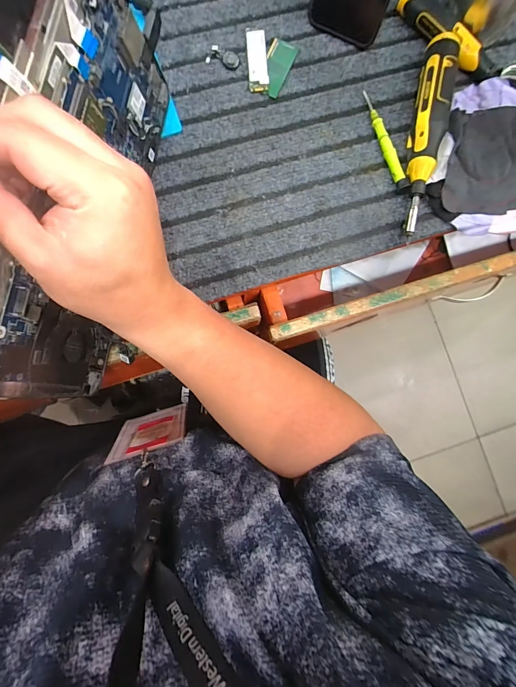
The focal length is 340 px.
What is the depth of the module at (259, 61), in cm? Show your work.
Opposite edges: (255, 29), (259, 92)
Real size across the view: about 7.1 cm
Apparent size = sqrt((259 - 255)^2 + (92 - 29)^2) = 63 px
Distance = focal length * real size / apparent size = 340 * 7.1 / 63 = 38.3 cm
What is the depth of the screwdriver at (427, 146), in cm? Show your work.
Opposite edges: (446, 32), (408, 237)
Real size across the view: about 22.3 cm
Apparent size = sqrt((446 - 408)^2 + (237 - 32)^2) = 208 px
Distance = focal length * real size / apparent size = 340 * 22.3 / 208 = 36.5 cm
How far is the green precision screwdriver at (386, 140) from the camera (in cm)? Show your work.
Opposite edges: (364, 90), (403, 189)
Real size across the view: about 11.7 cm
Apparent size = sqrt((403 - 364)^2 + (189 - 90)^2) = 106 px
Distance = focal length * real size / apparent size = 340 * 11.7 / 106 = 37.5 cm
